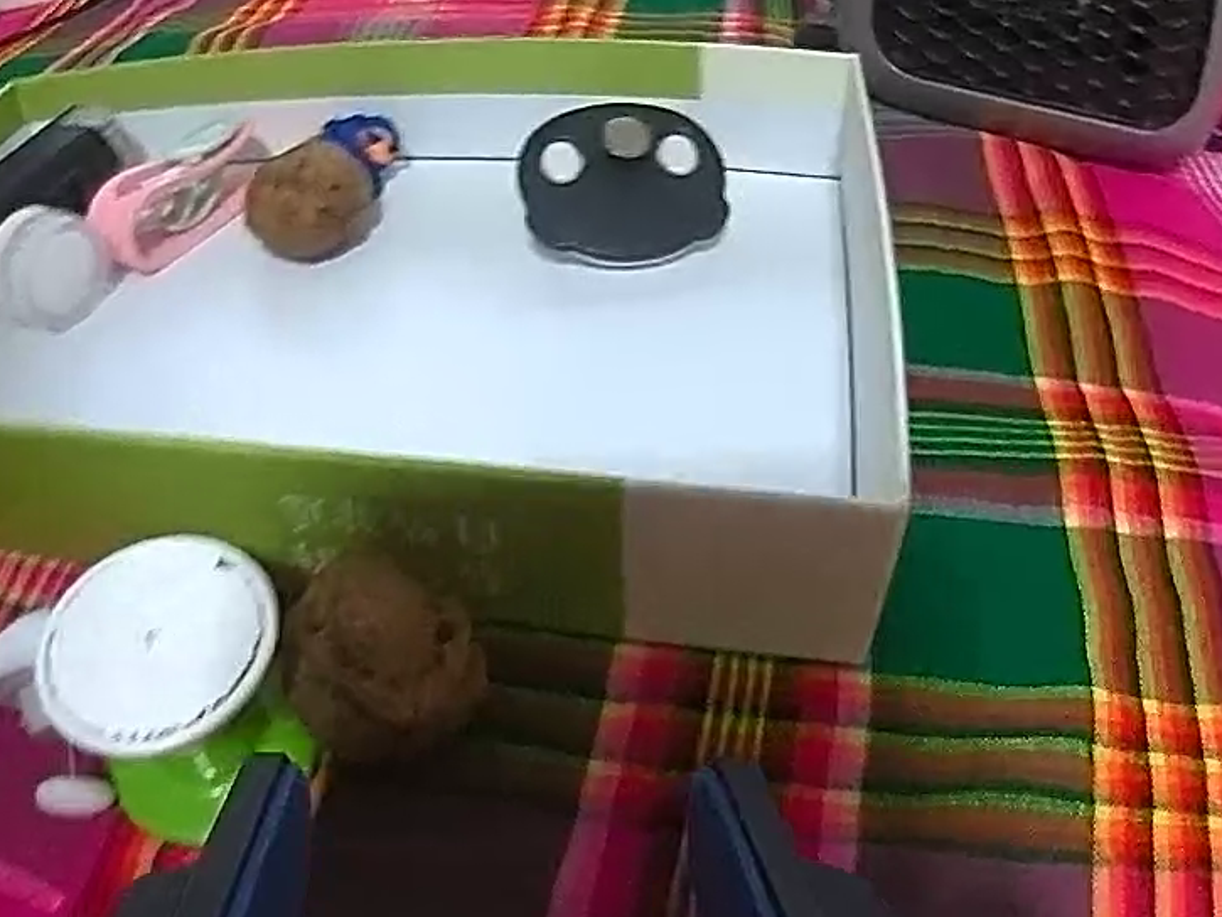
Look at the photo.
With the camera turning rightward, would whatever is at the centre of the current view leave the shot later or earlier than the brown ball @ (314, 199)? Later
From the viewpoint of someone looking back toward the camera, is the brown ball on their right or left? Right
